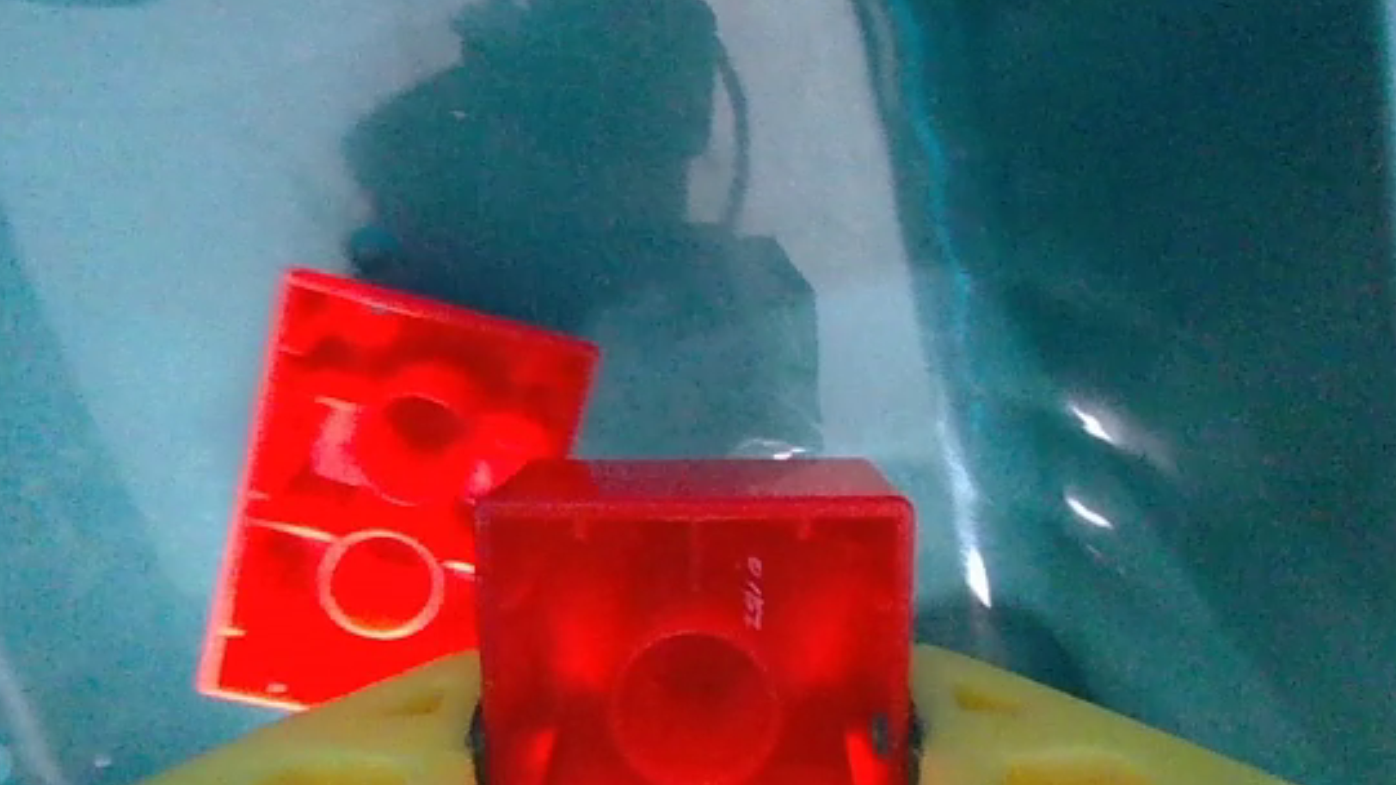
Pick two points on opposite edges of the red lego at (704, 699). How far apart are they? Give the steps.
Physical span ≈ 2.9 cm
Edge pixels: (483, 699), (907, 699)
Apparent span = 907 − 483 = 424 px
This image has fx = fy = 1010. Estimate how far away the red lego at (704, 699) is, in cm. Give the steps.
Distance = focal length × physical span ÷ apparent span = 1010 × 2.9 ÷ 424 = 6.9 cm
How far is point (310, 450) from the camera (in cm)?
10.3
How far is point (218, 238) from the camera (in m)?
0.12
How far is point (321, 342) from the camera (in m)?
0.10
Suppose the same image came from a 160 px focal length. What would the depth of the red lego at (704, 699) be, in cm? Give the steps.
Distance = focal length × physical span ÷ apparent span = 160 × 2.9 ÷ 424 = 1.1 cm
